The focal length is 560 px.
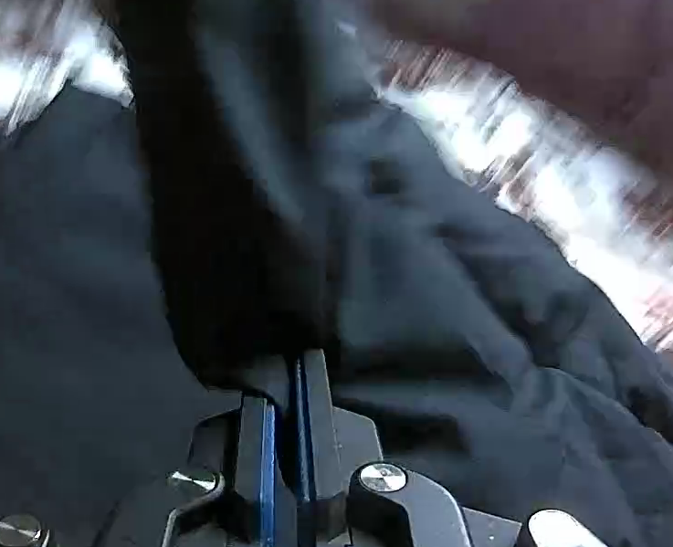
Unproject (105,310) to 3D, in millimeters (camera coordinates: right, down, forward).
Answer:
(-115, 20, 265)

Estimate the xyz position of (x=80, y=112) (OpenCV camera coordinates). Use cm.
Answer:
(-17.0, -10.6, 33.6)

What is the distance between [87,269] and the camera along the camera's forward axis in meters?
0.275

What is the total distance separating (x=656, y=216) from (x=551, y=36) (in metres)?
0.418

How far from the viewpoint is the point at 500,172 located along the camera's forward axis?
0.666 metres

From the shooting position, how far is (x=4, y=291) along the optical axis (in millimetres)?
246

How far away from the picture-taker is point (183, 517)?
0.235 ft

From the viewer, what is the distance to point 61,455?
0.208 m

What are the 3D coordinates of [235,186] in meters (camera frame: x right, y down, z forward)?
(-0.018, -0.016, 0.101)

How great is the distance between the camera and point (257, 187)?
101mm

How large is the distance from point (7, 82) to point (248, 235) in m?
0.644

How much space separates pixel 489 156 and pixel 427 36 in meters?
0.476

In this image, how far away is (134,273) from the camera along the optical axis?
28.5 centimetres

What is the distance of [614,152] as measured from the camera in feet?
2.854

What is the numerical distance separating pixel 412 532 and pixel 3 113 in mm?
616

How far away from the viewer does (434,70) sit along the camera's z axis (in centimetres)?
80.2

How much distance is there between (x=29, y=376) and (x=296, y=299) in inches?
7.01

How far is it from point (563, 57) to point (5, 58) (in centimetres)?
94.1
